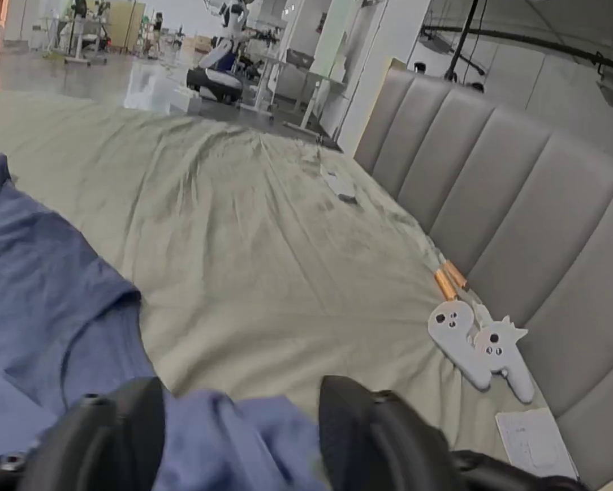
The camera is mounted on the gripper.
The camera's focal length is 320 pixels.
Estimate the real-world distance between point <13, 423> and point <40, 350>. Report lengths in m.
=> 0.070 metres
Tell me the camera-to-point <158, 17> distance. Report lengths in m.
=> 4.987 metres
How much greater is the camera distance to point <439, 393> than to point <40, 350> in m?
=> 0.151 metres
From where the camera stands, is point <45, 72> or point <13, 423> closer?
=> point <13, 423>
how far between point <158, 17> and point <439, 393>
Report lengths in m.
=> 7.382 metres
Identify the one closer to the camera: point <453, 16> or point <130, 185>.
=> point <130, 185>
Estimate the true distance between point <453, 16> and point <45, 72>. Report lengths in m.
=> 9.186 metres
